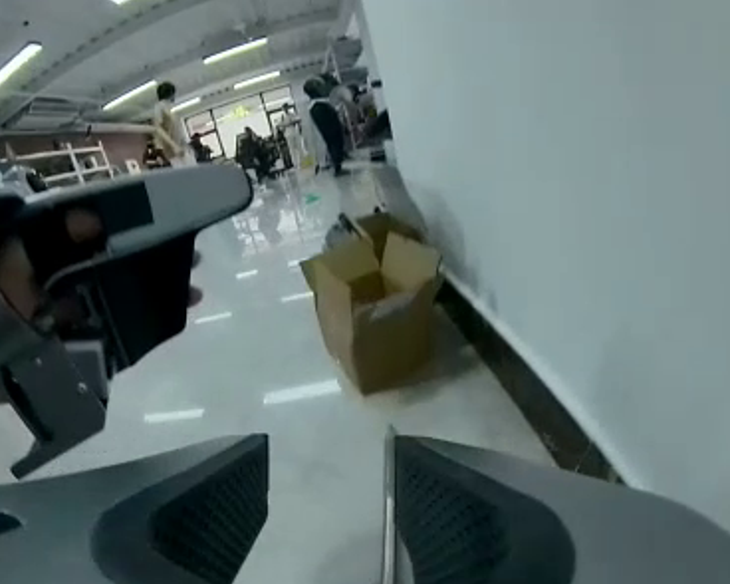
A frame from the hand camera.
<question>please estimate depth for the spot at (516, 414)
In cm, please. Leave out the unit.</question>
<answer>44.9</answer>
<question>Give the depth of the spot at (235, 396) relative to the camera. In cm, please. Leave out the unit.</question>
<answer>57.4</answer>
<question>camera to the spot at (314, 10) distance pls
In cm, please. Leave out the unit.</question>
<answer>398.8</answer>
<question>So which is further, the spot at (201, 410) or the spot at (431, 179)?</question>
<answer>spot at (431, 179)</answer>
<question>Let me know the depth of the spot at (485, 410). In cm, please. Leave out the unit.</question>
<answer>47.0</answer>
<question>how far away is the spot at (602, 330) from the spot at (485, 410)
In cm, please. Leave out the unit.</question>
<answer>24.9</answer>
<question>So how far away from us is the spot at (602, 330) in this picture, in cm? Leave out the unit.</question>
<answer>28.1</answer>
